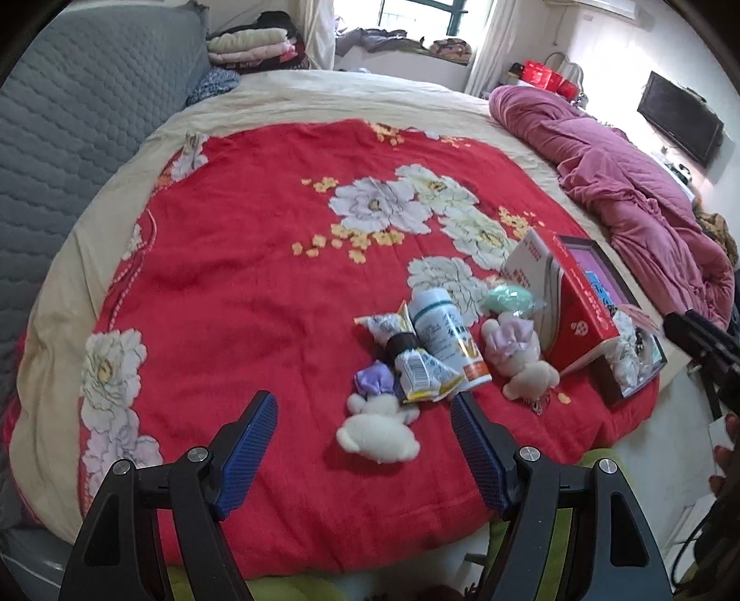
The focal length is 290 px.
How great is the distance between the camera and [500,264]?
15.67 inches

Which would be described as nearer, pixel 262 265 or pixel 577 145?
pixel 262 265

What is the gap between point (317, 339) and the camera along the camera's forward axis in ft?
0.908

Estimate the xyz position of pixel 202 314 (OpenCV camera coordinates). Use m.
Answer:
(-0.179, 0.013, 0.273)

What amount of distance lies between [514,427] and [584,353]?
0.120m

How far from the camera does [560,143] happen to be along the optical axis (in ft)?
2.519

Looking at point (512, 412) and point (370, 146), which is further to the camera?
point (370, 146)

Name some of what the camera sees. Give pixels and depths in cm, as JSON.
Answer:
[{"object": "purple bow", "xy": [375, 379], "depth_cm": 24.5}, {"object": "white bottle", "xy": [448, 335], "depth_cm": 26.6}, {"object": "green soft egg", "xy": [508, 297], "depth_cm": 31.7}, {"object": "red tissue box", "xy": [574, 315], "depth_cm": 27.3}, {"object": "red floral blanket", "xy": [240, 288], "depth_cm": 30.1}]

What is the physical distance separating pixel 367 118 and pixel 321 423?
830 millimetres

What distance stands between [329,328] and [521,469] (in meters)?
0.237

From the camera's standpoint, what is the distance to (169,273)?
0.983ft

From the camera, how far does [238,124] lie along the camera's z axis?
0.619 meters

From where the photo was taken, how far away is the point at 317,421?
22.9 cm

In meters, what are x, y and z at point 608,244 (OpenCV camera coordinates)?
(0.636, -0.161, 0.573)

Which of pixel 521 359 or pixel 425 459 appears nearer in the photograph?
pixel 425 459

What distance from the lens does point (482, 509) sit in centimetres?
20.2

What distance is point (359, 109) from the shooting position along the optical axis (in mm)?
804

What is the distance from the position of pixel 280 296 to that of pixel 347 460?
17.8cm
